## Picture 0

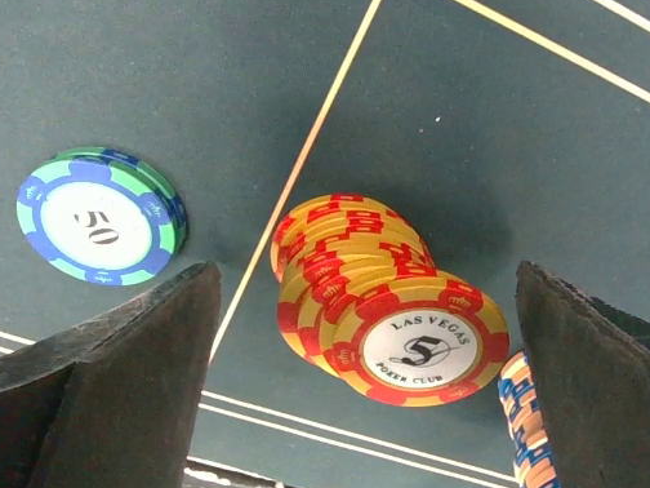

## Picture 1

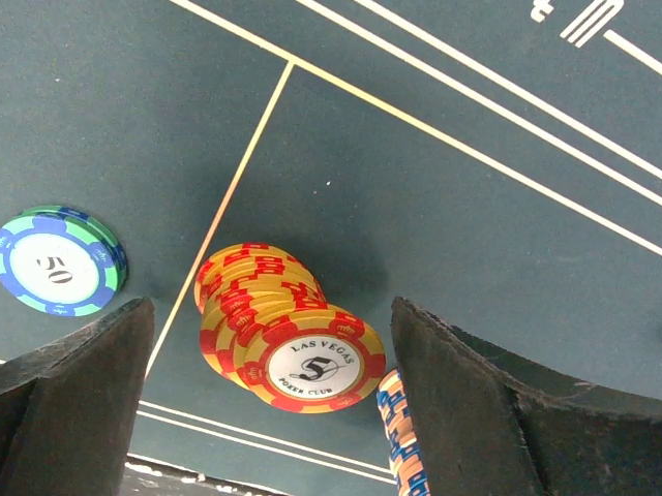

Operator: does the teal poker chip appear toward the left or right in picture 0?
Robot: Left.
